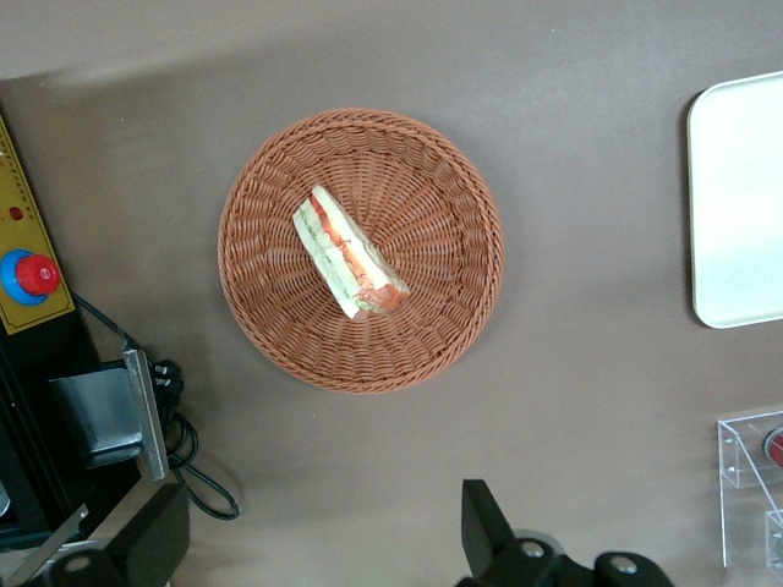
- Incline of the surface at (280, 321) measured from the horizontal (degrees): 53
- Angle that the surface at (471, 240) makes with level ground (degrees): 62
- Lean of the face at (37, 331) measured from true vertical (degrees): 3
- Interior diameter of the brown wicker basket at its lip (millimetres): 274
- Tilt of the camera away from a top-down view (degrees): 13
